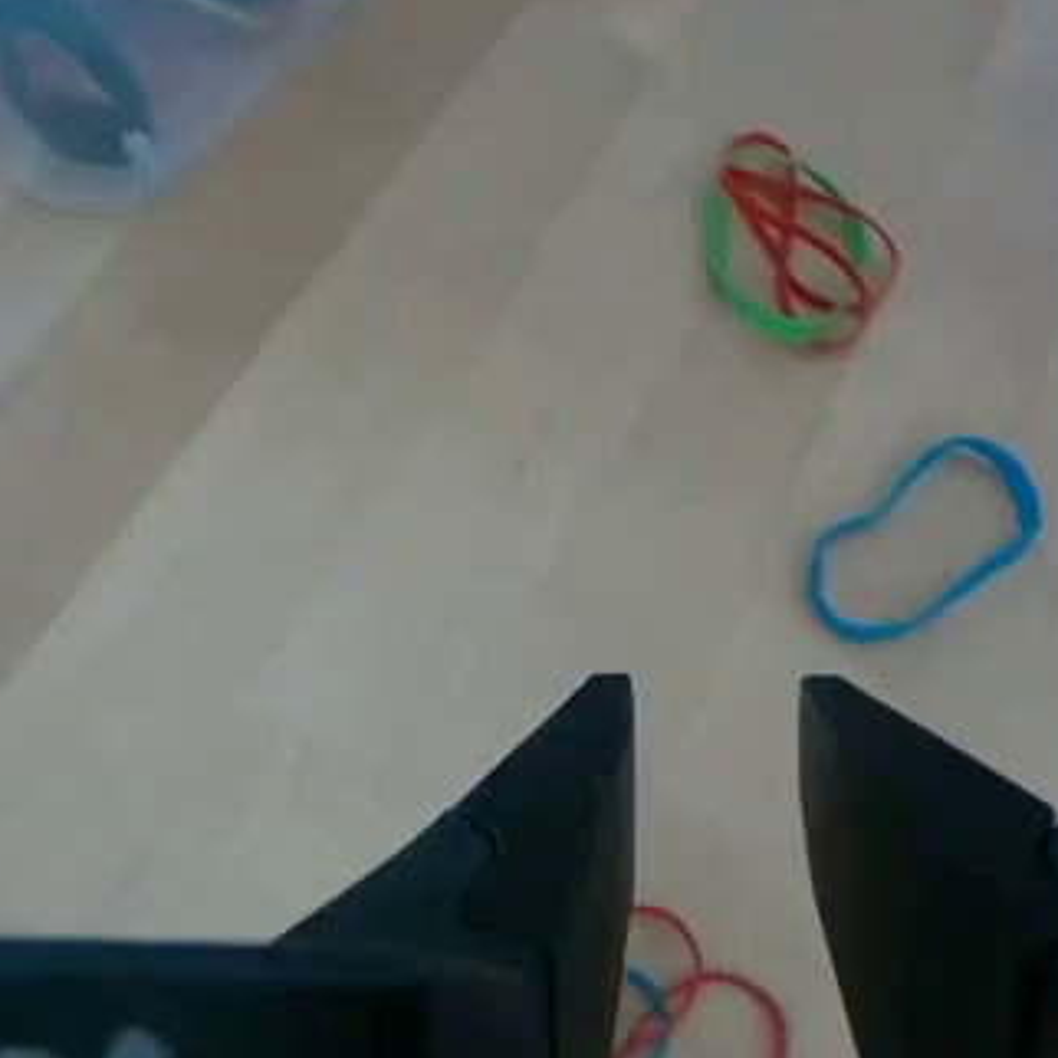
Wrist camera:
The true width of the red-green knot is 2.4 inches.
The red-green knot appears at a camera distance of 12.2 inches.
